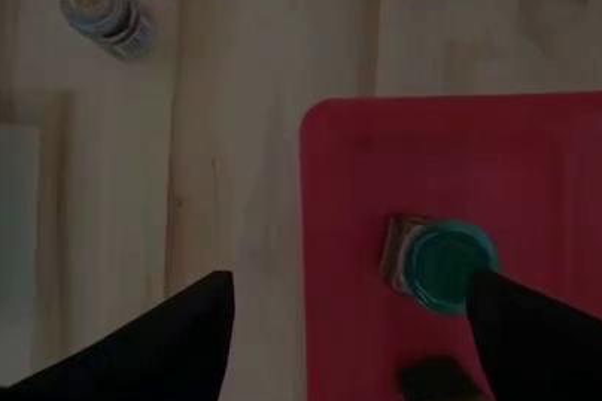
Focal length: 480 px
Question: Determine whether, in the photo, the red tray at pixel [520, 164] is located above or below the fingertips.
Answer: The red tray at pixel [520, 164] appears above the fingertips in the photo.

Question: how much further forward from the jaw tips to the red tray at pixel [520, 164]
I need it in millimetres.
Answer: Around 224 mm forward.

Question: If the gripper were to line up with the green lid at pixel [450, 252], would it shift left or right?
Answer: Going by the photo, right.

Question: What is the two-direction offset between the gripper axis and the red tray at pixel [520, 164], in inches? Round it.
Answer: The in-plane displacement from the gripper axis to the red tray at pixel [520, 164] amounts to 5 in to the right and 1 in down.

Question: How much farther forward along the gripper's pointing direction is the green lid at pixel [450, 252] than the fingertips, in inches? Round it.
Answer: Around 4 in to go.

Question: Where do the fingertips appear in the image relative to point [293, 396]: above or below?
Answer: The fingertips appear above point [293, 396] in the image.

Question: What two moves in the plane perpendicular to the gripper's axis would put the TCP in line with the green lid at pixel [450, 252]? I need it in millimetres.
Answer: To center the green lid at pixel [450, 252] on the tool axis, the gripper moves 56 mm to the right and 41 mm down.

